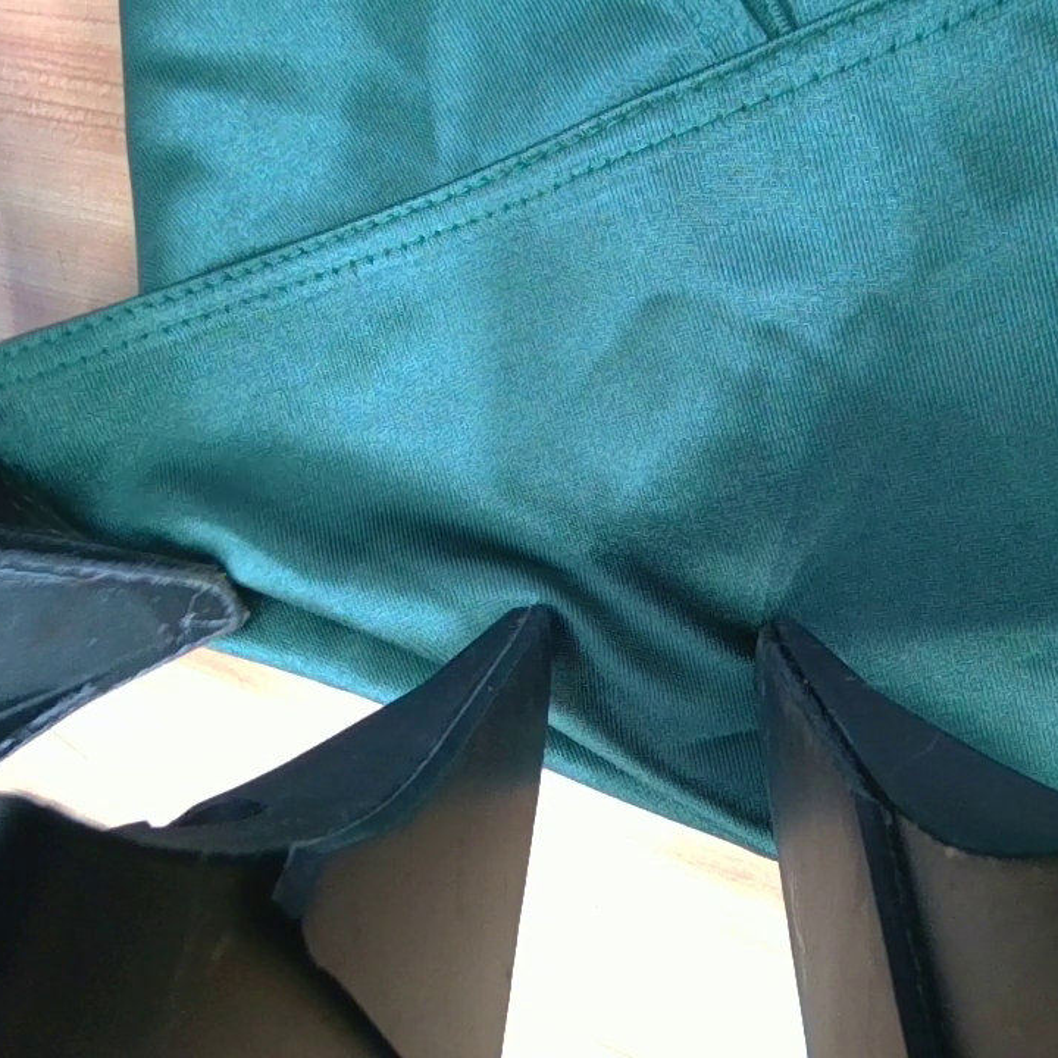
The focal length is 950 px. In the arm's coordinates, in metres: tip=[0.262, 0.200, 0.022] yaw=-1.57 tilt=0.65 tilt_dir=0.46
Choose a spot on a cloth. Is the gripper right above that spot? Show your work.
Cloth: pixel (1016, 335)
Going straight down, the gripper lands at: (660, 631)
Error right in the image ~ 0.049 m
Error up in the image ~ 0.048 m
Image right, in the arm's axes = (cos(yaw), sin(yaw)) = (cos(-1.57), sin(-1.57)) = (0.001, -1.000)
Image up, in the arm's axes = (-sin(yaw), cos(yaw)) = (1.000, 0.001)
Move = error right * image right + error up * image up = 0.049 * (0.001, -1.000) + 0.048 * (1.000, 0.001) = (0.048, -0.049) m
Goal = tip + move = (0.262, 0.200) + (0.048, -0.049) = (0.310, 0.151) m
Length of the move = sqrt(0.048**2 + (-0.049)**2) = 0.069 m
Lined up (within 0.02 m)? 0.069 >= 0.02, so no
